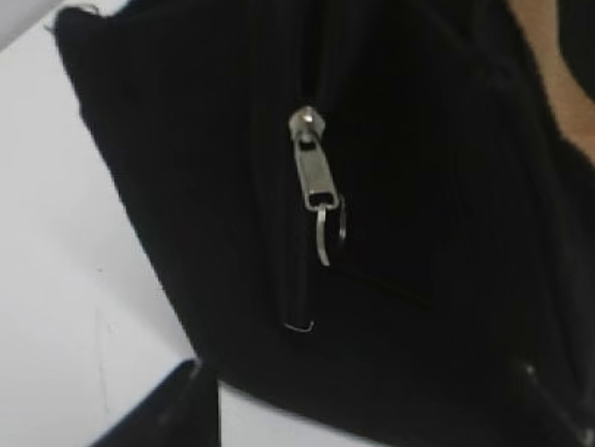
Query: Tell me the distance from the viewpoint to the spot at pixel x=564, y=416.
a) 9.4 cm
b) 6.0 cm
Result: a
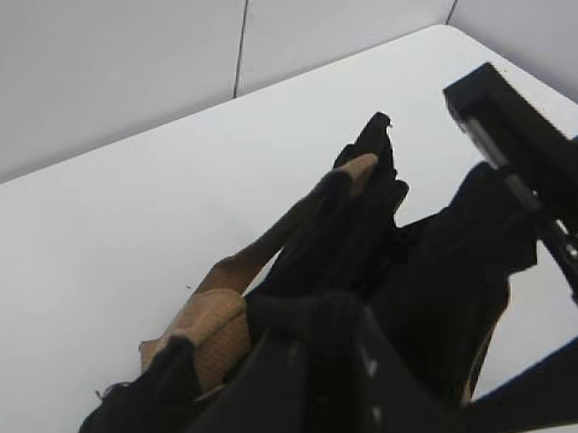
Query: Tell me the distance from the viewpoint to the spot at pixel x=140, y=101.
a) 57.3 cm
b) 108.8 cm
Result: a
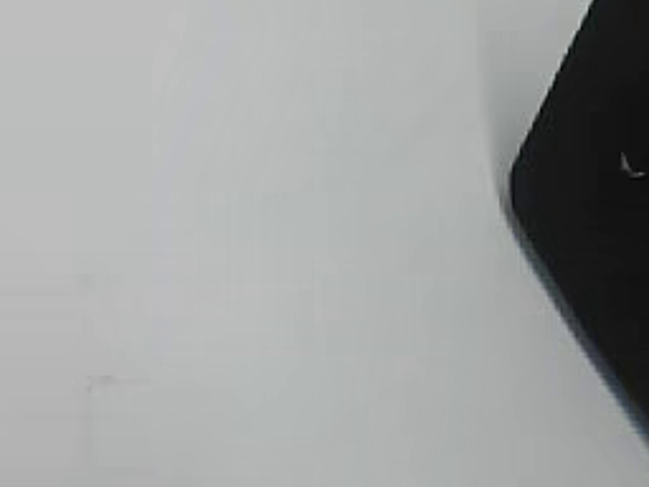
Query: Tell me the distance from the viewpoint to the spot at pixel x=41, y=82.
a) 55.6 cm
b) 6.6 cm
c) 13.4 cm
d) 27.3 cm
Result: a
